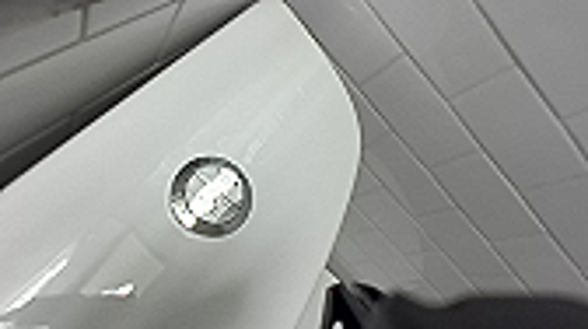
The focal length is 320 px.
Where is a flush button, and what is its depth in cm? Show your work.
Position in the image: (211, 194)
Edges: (169, 197), (250, 197)
Size in the image = 250 - 169 = 81 px
True size ~ 5.8 cm
Distance from the camera = focal length * true size / size in the image = 320 * 5.8 / 81 = 22.9 cm
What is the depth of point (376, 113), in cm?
42.7
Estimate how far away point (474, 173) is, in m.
0.41
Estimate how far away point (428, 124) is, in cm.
39.9
